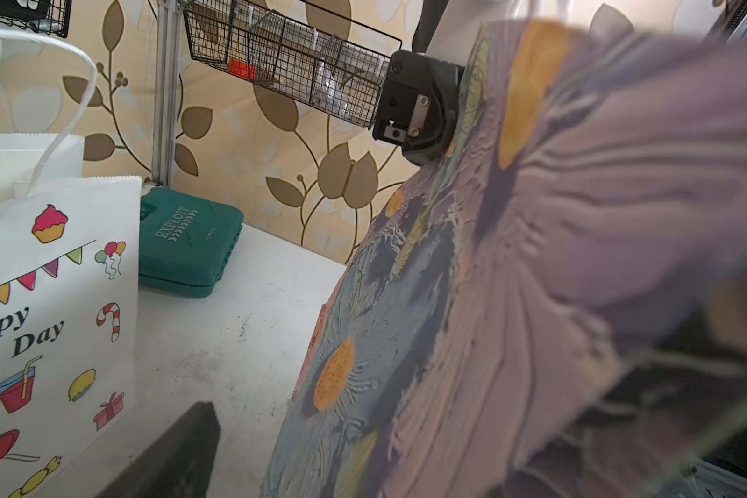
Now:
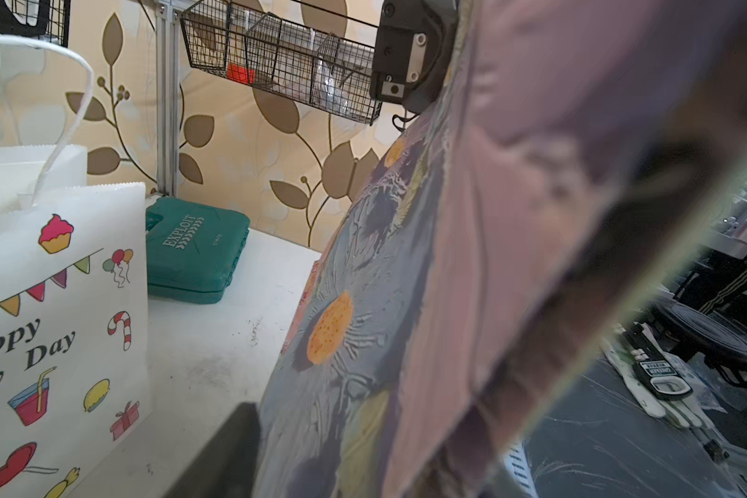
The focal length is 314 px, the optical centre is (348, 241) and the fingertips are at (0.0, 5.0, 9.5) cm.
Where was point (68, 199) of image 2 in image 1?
[64, 190]
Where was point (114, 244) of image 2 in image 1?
[107, 236]
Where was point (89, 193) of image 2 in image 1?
[85, 185]
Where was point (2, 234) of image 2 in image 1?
out of view
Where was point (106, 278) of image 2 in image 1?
[98, 269]
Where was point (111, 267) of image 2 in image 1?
[103, 258]
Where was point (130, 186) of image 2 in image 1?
[127, 179]
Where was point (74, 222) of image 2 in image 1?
[68, 213]
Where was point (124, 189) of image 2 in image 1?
[120, 183]
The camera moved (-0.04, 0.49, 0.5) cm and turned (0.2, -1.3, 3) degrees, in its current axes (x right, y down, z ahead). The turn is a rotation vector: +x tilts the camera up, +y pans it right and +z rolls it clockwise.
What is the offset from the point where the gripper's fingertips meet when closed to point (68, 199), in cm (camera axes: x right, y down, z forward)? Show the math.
Same point in image 1: (64, 190)
Lens distortion: small
Corrected for the turn = (64, 190) rotated by (-0.2, 1.3, -3) degrees = (75, 207)
Disparity in y = 207 − 199 = 8 px, too small to triangulate
Depth ≈ 20.4 cm
Right of the camera = (x − centre x) × depth / focal length = (68 − 348) × 20.4 / 314 = -18.2 cm
Down from the camera = (y − centre y) × depth / focal length = (199 − 241) × 20.4 / 314 = -2.7 cm
From the fingertips = (right, down, depth) − fingertips = (-18.2, -2.7, 20.4) − (0.0, 5.0, 9.5) = (-18.2, -7.7, 10.9) cm
Would the fingertips close on that exact spot? no
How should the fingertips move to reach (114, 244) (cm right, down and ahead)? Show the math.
Same point in image 1: (107, 236)
Lens distortion: small
Corrected for the turn = (107, 236) rotated by (-0.2, 1.3, -3) degrees = (118, 249)
Disparity in y = 249 − 244 = 5 px, too small to triangulate
Depth ≈ 24.7 cm
Right of the camera = (x − centre x) × depth / focal length = (114 − 348) × 24.7 / 314 = -18.4 cm
Down from the camera = (y − centre y) × depth / focal length = (244 − 241) × 24.7 / 314 = 0.2 cm
From the fingertips = (right, down, depth) − fingertips = (-18.4, 0.2, 24.7) − (0.0, 5.0, 9.5) = (-18.4, -4.8, 15.2) cm
Would the fingertips close on that exact spot? no
